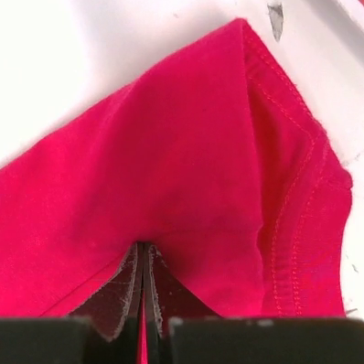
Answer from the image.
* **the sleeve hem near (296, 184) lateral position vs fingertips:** Right by 57 millimetres.
